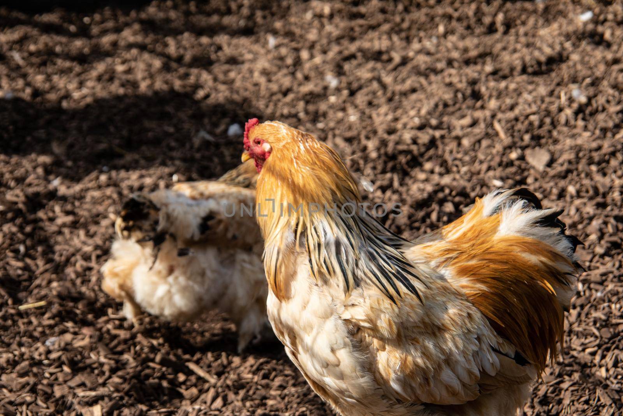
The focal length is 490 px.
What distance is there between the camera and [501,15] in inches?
233

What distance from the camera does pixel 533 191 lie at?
429cm

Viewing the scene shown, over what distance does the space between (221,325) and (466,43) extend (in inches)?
167

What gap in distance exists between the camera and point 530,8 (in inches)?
235

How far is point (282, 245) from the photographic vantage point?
104 inches

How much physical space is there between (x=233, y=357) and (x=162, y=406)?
64cm

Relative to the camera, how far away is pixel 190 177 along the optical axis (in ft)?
15.9

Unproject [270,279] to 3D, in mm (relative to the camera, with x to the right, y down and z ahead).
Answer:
(-225, 394, 2688)

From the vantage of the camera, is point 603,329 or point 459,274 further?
point 603,329

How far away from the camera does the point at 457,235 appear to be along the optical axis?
297 centimetres

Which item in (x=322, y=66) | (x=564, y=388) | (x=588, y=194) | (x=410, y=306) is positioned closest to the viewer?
(x=410, y=306)

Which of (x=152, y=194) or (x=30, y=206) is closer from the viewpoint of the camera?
(x=152, y=194)

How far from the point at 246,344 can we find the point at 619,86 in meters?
4.33

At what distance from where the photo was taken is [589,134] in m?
4.53

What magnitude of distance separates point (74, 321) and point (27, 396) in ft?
2.27

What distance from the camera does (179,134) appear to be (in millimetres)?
5312

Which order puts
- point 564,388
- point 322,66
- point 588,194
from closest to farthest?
point 564,388
point 588,194
point 322,66

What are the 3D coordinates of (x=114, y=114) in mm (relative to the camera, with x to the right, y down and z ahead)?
(-2206, -1052, 5453)

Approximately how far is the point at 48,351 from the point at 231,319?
1377 millimetres

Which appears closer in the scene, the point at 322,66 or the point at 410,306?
the point at 410,306

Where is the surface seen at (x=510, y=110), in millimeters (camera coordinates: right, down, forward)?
(1997, -980, 4879)

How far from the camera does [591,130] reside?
4.57m

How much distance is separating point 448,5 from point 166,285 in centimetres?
501
